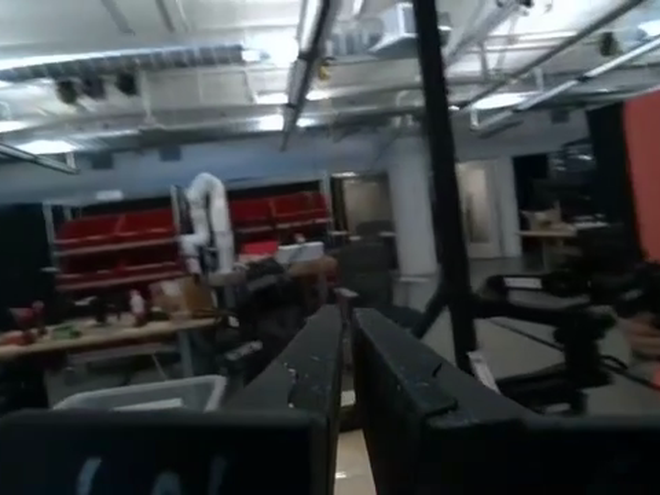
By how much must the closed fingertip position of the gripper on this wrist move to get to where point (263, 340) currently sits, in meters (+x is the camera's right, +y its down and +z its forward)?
(-0.100, 0.110, 0.511)

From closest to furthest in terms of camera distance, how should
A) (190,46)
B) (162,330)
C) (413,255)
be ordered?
(162,330) < (190,46) < (413,255)

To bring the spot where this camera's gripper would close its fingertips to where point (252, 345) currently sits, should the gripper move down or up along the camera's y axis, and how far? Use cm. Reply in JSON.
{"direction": "down", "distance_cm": 11.8}

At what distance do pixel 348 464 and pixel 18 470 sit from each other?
0.72m

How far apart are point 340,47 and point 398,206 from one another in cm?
195.0

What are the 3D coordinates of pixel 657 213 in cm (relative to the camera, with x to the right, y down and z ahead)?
(169.8, -17.4, 235.6)

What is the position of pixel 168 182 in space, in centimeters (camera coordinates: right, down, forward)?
(-181.0, -73.0, 491.1)

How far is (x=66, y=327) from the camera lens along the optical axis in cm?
303.5

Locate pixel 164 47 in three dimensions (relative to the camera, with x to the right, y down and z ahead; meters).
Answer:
(-1.383, -1.667, 3.653)

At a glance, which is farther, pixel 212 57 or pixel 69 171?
pixel 69 171

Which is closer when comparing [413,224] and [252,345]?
[252,345]

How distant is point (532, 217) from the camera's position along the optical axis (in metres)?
5.29

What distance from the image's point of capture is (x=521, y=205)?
529.7 centimetres

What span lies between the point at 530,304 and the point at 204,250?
2185 mm

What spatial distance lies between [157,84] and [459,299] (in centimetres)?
434.9

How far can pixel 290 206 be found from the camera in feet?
15.83

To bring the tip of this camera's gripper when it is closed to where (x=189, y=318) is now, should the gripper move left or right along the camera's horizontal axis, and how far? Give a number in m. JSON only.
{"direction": "left", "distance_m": 0.899}

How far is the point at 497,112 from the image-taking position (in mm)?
5328

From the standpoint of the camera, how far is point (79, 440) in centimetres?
3.3

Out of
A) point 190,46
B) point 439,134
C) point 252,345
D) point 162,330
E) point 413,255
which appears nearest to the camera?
point 252,345

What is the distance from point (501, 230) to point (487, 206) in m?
0.31

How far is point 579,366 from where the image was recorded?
2.878 ft

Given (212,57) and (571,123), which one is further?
(571,123)

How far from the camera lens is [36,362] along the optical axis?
282.6cm

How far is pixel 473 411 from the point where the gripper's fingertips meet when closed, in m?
0.05

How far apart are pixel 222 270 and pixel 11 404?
145.3 cm

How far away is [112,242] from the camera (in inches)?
168.99
